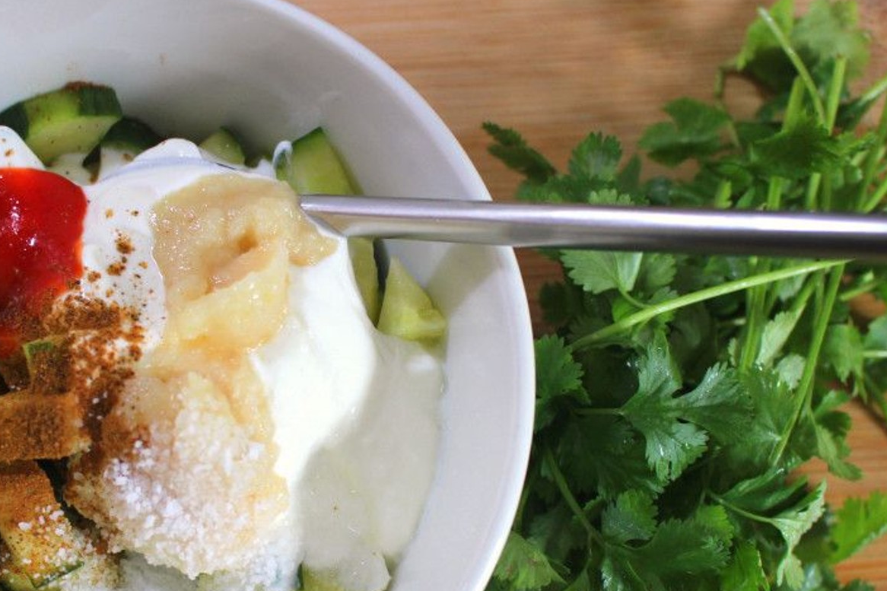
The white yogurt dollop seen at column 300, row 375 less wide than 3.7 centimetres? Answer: nope
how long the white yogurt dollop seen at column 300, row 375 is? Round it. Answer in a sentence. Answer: Judging from the image, the white yogurt dollop seen at column 300, row 375 is about 12 centimetres long.
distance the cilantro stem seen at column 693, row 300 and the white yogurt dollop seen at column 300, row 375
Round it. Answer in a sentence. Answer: The distance separating the cilantro stem seen at column 693, row 300 and the white yogurt dollop seen at column 300, row 375 is roughly 9 centimetres.
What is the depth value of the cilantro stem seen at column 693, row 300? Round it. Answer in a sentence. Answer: The scene depth at the cilantro stem seen at column 693, row 300 is 34 centimetres.
